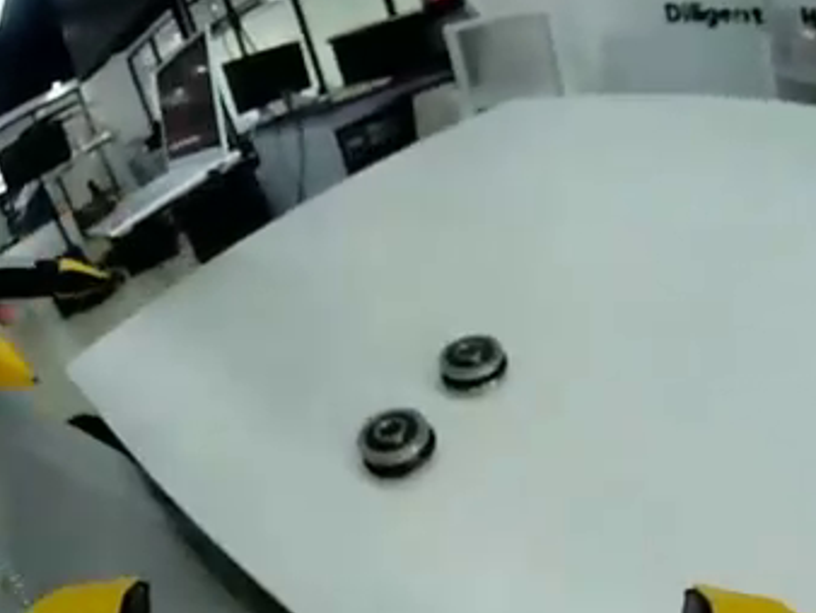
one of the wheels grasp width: 0.043 m.
